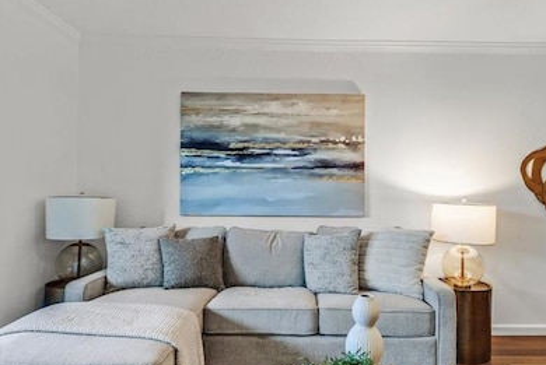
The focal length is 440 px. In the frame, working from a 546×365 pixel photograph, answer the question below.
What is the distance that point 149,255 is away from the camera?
311 centimetres

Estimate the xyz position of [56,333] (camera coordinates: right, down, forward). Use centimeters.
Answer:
(-98, 69, 208)

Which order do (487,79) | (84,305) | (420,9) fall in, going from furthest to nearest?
1. (487,79)
2. (420,9)
3. (84,305)

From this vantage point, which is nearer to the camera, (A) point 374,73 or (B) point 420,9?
(B) point 420,9

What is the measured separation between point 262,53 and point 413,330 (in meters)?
2.43

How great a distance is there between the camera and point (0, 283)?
2866mm

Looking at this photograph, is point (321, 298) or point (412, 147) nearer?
point (321, 298)

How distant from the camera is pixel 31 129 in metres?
3.20

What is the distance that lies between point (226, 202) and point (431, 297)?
1777mm

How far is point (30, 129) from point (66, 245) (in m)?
0.95

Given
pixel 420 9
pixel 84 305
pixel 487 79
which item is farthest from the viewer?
pixel 487 79

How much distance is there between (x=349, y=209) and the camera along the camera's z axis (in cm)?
362

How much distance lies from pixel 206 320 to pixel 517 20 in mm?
2934

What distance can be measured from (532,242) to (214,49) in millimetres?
3071

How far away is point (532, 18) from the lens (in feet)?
9.92

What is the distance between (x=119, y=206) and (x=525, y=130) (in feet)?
11.2

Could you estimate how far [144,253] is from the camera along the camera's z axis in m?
3.10

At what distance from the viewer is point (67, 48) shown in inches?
144

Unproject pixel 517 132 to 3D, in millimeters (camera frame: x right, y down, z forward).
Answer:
(2031, -417, 3566)

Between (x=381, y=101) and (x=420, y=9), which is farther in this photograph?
(x=381, y=101)

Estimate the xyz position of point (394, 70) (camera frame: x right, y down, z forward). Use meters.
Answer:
(1.01, -0.93, 3.65)

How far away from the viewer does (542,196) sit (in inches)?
138

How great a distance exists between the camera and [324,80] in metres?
3.70
